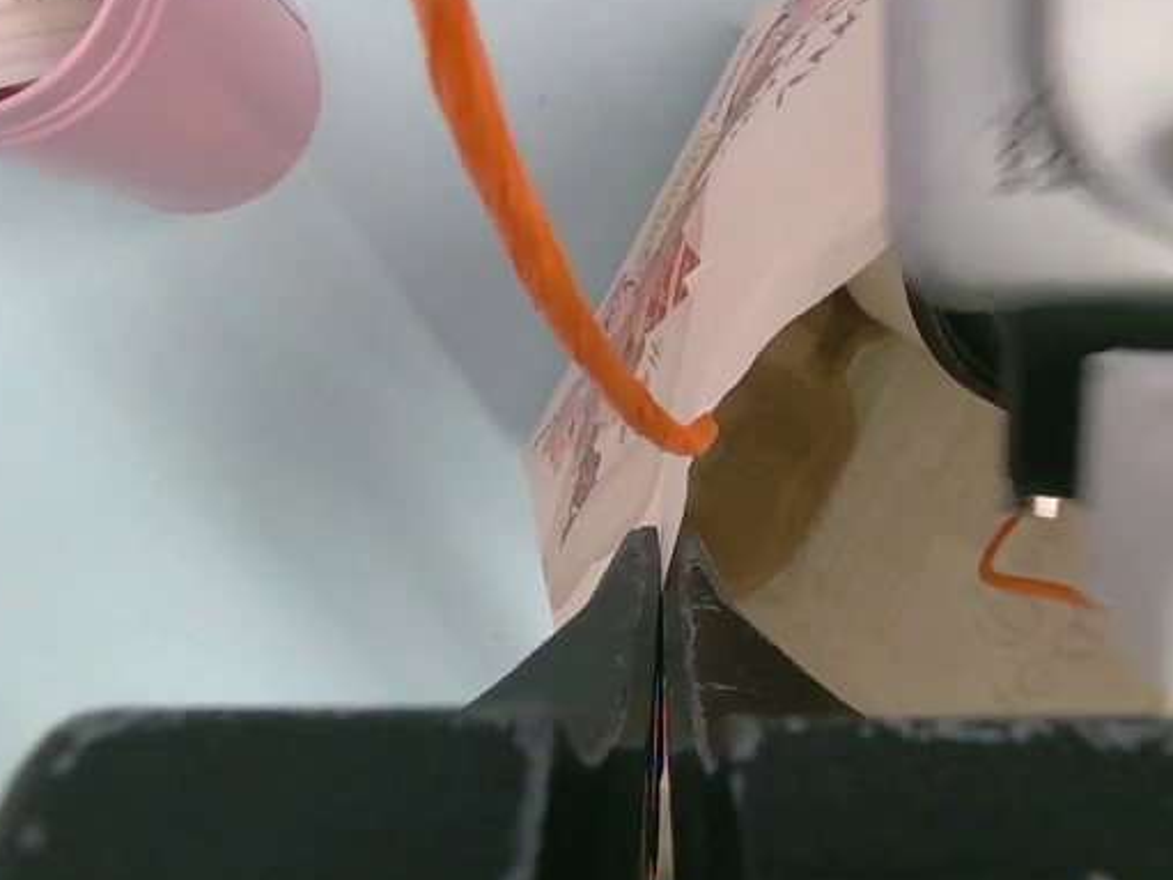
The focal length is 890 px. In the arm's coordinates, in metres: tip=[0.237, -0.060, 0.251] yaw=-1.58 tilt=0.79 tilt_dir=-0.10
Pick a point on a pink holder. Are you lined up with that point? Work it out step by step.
Pink holder: at (182, 104)
Going straight down, the gripper lands at: (621, 410)
Offset right in the picture ≈ -0.134 m
Offset up in the picture ≈ 0.102 m
Picture right, in the arm's axes = (cos(yaw), sin(yaw)) = (cos(-1.58), sin(-1.58)) = (-0.009, -1.000)
Picture up, in the arm's axes = (-sin(yaw), cos(yaw)) = (1.000, -0.009)
Move = offset right × picture right + offset up × picture up = -0.134 × (-0.009, -1.000) + 0.102 × (1.000, -0.009) = (0.103, 0.133) m
Target = tip + move = (0.237, -0.060) + (0.103, 0.133) = (0.340, 0.073) m
Length of the move = √(0.103² + 0.133²) = 0.168 m
Lined up (within 0.02 m)? 0.168 ≥ 0.02, so no
